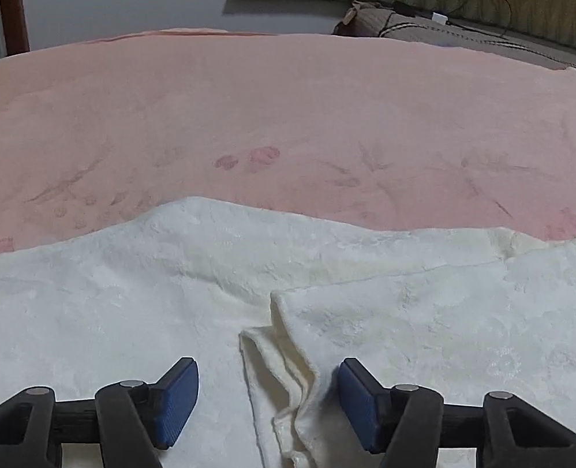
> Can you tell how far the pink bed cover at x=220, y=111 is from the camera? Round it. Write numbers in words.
thirty-six centimetres
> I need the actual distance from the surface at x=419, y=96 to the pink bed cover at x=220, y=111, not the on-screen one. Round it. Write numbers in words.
twenty-two centimetres
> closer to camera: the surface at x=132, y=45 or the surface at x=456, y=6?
the surface at x=132, y=45
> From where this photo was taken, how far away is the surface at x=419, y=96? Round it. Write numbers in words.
forty-four centimetres
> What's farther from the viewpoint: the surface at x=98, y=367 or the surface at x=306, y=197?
the surface at x=306, y=197
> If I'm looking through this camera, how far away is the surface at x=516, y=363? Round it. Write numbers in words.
fourteen centimetres
